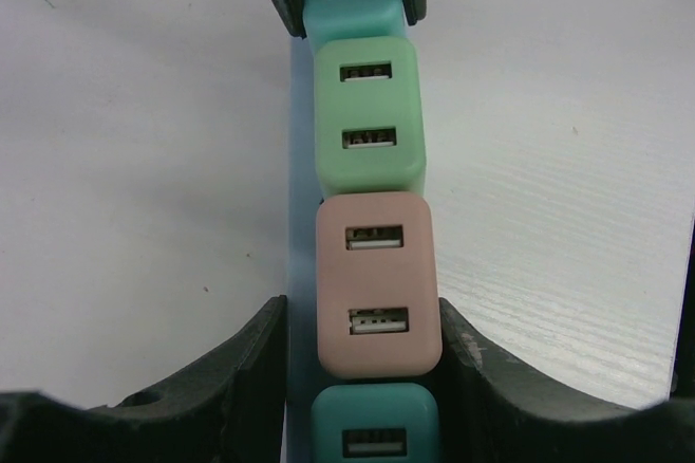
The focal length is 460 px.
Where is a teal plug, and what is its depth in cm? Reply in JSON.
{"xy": [375, 421], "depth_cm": 9.0}
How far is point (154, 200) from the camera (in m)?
0.186
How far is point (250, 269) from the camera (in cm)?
17.6
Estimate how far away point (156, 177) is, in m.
0.189
